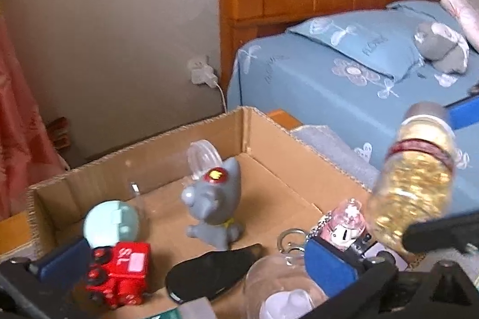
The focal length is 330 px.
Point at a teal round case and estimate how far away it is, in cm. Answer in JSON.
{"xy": [112, 222], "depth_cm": 28.8}
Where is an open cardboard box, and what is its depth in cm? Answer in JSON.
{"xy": [264, 137], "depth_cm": 35.7}
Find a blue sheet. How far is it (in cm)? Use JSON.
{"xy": [335, 84], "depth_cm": 80.0}
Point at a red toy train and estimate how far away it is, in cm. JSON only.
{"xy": [121, 274], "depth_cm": 23.7}
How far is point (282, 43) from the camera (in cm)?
100.6
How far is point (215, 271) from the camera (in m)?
0.253
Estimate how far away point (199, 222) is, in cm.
31.6
